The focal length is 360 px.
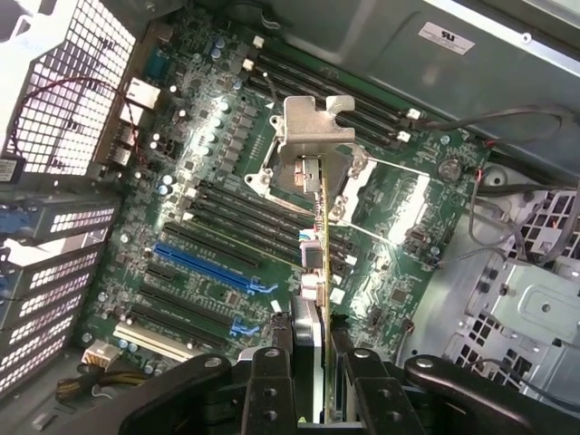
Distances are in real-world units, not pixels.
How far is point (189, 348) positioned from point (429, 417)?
268 millimetres

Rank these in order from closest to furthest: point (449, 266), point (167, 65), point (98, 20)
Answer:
1. point (98, 20)
2. point (167, 65)
3. point (449, 266)

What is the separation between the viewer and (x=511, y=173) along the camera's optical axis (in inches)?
13.45

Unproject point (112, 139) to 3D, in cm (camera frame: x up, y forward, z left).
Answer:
(6.8, 29.2, 14.5)

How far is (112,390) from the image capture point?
296 mm

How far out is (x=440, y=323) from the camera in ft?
1.158

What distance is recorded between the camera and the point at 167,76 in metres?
0.306

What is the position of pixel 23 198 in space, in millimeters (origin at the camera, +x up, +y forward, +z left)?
(13, 205, 154)

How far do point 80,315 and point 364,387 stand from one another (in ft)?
1.052

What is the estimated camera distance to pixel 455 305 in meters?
0.351

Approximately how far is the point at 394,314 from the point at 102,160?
11.41 inches

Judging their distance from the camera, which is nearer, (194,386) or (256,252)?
(194,386)

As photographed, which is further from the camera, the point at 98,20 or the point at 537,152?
the point at 537,152

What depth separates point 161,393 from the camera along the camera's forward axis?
0.086 m

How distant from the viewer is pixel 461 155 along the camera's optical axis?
322 mm

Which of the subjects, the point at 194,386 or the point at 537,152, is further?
the point at 537,152

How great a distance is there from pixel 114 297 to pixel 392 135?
289 millimetres

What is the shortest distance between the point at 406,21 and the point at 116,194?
0.260 metres

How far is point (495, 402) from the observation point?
0.084m

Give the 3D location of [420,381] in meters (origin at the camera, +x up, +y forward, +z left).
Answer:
(-0.045, 0.099, -0.037)

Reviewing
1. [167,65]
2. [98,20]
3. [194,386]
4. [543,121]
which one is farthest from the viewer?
[167,65]

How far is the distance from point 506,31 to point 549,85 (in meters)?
0.059

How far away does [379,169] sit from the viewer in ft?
1.049
